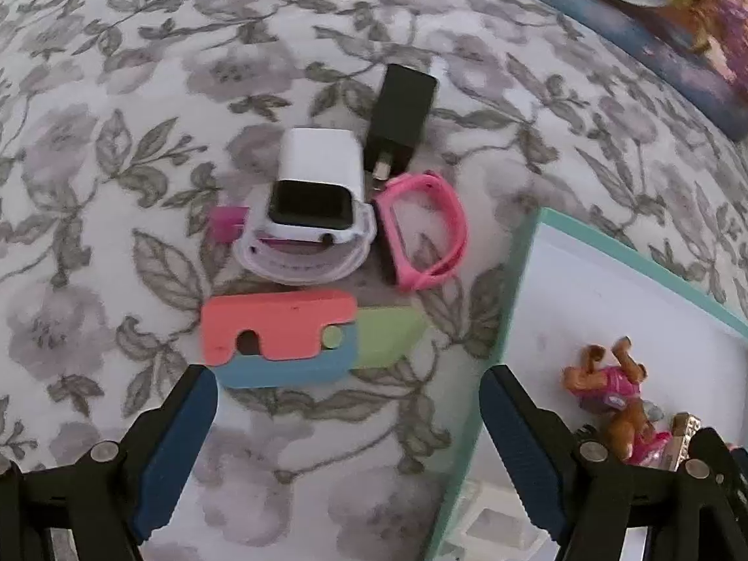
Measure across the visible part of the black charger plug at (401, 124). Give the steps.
Real size: about 2.9 cm
Endpoints: (370, 115), (424, 132)
Size in the image = sqrt((424 - 370)^2 + (132 - 115)^2) = 57 px
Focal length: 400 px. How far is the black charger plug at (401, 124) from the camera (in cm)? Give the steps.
Depth = focal length * real size / size in the image = 400 * 2.9 / 57 = 20.4 cm
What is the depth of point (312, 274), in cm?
19.5
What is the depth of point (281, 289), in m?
0.199
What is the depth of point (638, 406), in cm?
16.5
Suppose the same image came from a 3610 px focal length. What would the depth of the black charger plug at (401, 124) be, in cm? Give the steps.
Depth = focal length * real size / size in the image = 3610 * 2.9 / 57 = 183.7 cm
